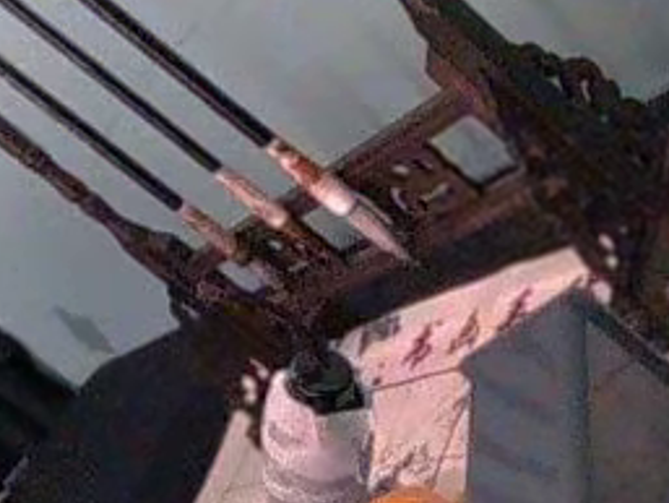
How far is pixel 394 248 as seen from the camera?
0.443m

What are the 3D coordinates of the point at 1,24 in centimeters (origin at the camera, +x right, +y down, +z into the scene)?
(-21.5, -14.6, 64.4)

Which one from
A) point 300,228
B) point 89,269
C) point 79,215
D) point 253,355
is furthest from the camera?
point 89,269

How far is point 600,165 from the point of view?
1.233ft

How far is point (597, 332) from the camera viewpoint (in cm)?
31.2

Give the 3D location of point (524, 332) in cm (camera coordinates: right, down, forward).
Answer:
(5.8, 2.5, 31.9)

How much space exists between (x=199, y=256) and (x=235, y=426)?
155 millimetres

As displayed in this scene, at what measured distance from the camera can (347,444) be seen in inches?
5.19

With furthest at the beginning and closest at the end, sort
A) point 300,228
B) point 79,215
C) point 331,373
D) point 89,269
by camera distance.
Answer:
point 89,269 → point 79,215 → point 300,228 → point 331,373

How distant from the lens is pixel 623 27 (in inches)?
18.66

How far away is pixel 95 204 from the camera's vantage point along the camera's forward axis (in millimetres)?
533

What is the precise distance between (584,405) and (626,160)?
136 millimetres

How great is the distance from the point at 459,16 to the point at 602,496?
17.1cm

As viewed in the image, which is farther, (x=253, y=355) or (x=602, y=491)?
(x=253, y=355)

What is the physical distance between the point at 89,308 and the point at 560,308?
73.8cm

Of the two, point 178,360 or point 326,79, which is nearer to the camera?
point 326,79

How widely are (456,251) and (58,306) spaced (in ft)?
1.886

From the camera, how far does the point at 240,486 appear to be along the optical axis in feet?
1.922

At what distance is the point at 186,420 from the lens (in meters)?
0.734

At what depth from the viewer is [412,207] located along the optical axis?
17.41 inches

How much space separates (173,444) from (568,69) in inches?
17.57

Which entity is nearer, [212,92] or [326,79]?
[212,92]

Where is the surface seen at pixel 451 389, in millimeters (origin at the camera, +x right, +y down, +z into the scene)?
(52, 62, 467)
